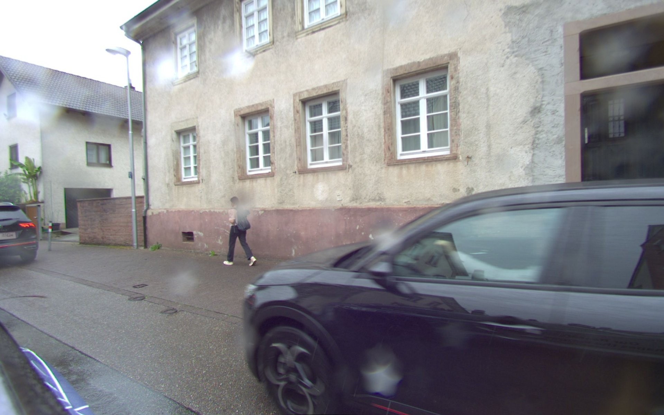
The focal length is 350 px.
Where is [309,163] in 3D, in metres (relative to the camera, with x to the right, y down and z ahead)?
(-0.39, -0.91, 7.62)

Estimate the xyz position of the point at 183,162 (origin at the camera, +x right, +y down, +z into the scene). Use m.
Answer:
(-4.32, -1.30, 10.37)

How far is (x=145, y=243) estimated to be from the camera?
1109 centimetres

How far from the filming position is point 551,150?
4924 millimetres

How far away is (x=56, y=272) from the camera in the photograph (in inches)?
314

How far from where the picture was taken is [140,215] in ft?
37.9

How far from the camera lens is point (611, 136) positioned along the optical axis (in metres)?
5.98

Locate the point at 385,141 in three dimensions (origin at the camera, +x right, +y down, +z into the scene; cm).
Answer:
(109, -115, 636)

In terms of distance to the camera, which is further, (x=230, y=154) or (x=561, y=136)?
(x=230, y=154)

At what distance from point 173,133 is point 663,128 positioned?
436 inches

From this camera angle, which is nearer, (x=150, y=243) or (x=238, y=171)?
(x=238, y=171)

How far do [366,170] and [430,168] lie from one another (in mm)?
1219

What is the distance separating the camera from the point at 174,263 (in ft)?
27.8

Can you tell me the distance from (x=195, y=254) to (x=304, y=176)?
14.3ft

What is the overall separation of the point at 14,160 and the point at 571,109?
22674mm

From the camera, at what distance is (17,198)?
60.5 feet

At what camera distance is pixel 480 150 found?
214 inches

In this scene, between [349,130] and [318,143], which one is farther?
[318,143]

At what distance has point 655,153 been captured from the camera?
5692 mm

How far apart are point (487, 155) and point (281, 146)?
14.2 feet

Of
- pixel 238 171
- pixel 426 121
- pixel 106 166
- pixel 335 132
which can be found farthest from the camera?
pixel 106 166

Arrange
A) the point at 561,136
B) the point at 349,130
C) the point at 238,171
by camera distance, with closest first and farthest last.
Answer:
the point at 561,136, the point at 349,130, the point at 238,171

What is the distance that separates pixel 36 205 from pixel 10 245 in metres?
11.1
